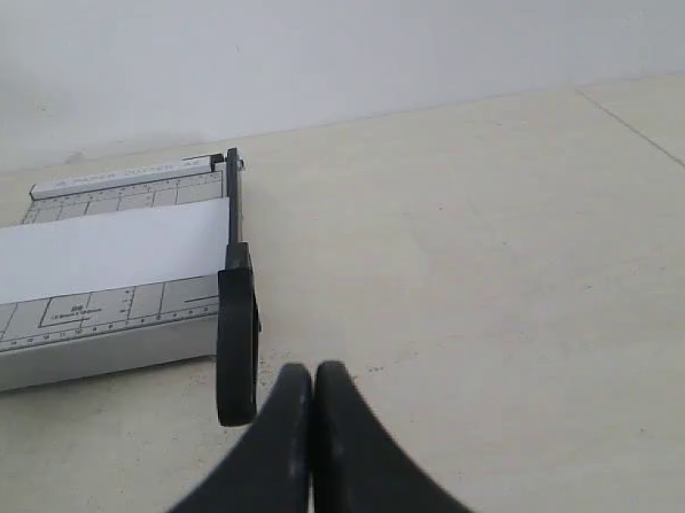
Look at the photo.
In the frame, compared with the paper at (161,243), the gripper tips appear lower.
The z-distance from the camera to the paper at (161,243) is 17.0 inches.
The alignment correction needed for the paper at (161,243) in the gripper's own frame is 4.5 inches to the left and 2.9 inches down.
